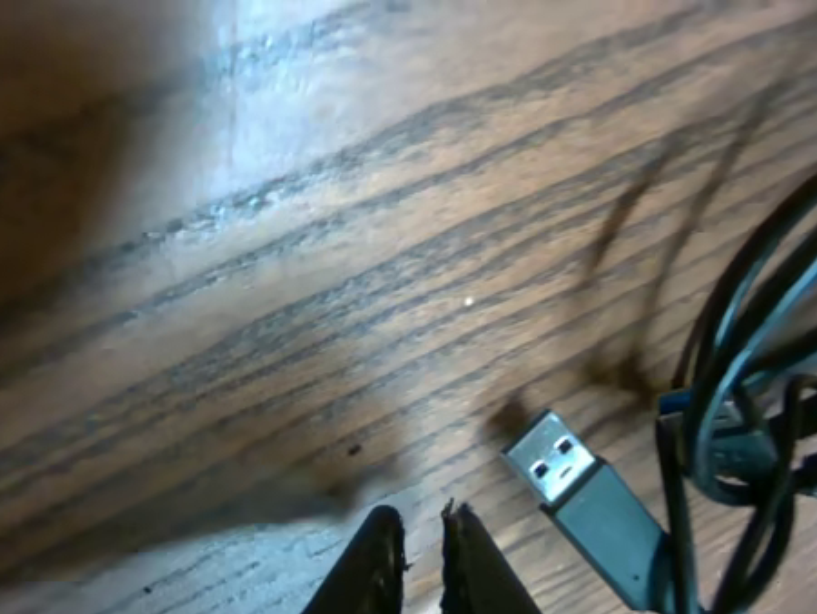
In the image from the wrist camera, what shift lines the gripper up on the silver USB plug at x=552, y=460? Answer: right by 2.4 cm, up by 0.2 cm
What is the remaining forward travel for the fingers to reach the silver USB plug at x=552, y=460? Answer: 1.7 cm
